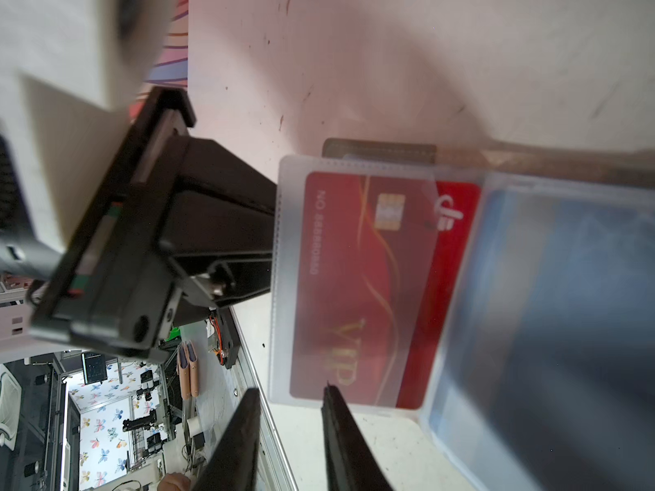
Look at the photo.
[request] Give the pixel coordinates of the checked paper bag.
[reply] I don't see a checked paper bag.
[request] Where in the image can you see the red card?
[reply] (356, 276)
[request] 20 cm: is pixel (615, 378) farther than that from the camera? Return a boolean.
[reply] false
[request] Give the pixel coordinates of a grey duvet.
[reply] This photo doesn't show any grey duvet.
